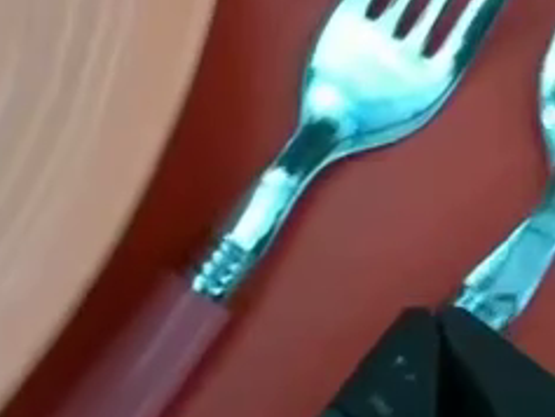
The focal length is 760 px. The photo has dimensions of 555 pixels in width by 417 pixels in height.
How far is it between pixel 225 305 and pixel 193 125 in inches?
1.35

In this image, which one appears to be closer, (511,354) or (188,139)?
(511,354)

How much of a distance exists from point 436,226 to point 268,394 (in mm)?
43

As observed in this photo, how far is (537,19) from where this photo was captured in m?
0.143

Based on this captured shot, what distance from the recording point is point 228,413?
13.3 centimetres

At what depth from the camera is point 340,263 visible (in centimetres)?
13.7

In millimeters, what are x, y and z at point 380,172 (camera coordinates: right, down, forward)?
(19, -7, 140)

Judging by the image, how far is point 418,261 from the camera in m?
0.136

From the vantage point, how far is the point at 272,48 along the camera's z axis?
0.146 meters

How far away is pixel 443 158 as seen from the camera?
0.457 feet

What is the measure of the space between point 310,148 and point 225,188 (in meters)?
0.017

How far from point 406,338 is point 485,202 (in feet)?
0.174

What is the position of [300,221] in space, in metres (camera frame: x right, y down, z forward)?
(0.005, 0.002, 0.139)

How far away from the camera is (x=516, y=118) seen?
140mm

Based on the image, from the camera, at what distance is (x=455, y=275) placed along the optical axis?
13.4 centimetres

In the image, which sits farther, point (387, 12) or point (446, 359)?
point (387, 12)

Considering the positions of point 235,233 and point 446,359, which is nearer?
point 446,359

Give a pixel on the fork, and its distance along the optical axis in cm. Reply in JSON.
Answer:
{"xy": [406, 3], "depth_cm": 14.1}
